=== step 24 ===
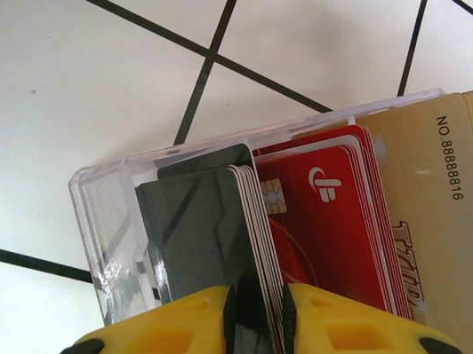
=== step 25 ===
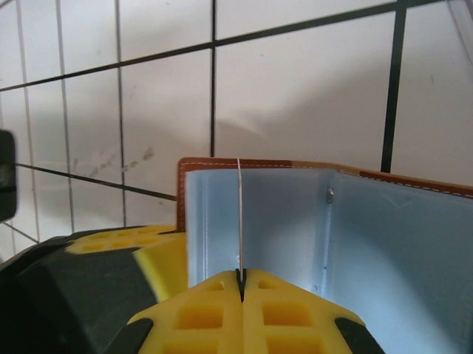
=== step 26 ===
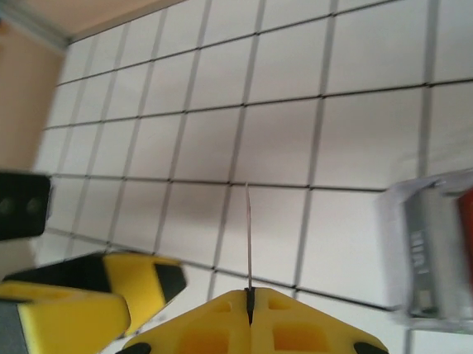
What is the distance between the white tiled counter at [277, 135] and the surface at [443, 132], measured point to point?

6.3 inches

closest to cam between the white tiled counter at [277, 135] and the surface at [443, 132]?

The surface at [443, 132]

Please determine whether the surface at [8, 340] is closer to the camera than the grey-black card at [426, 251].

Yes

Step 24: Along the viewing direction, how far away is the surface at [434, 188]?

4.1 inches

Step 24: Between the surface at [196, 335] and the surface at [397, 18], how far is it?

7.4 inches

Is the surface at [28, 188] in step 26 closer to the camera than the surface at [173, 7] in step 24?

No

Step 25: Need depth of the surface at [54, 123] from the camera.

12.3 inches

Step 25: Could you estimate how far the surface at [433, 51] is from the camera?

4.4 inches

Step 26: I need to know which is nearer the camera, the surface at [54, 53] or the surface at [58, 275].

The surface at [58, 275]

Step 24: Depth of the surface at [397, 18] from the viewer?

7.2 inches

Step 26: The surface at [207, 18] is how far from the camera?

19.3 inches

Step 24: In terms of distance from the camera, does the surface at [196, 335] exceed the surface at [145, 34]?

No

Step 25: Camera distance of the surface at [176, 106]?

7.8 inches

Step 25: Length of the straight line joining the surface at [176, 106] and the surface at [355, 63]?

4.6 inches

